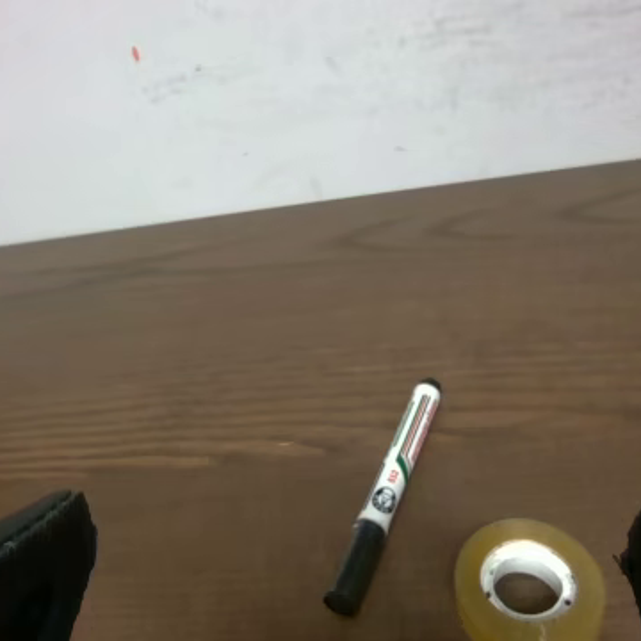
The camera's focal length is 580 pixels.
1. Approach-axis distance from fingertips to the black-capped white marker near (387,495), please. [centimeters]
13.6
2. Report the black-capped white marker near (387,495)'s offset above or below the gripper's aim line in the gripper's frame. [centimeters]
11.9 down
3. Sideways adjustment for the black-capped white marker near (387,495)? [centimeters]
1.6 to the right
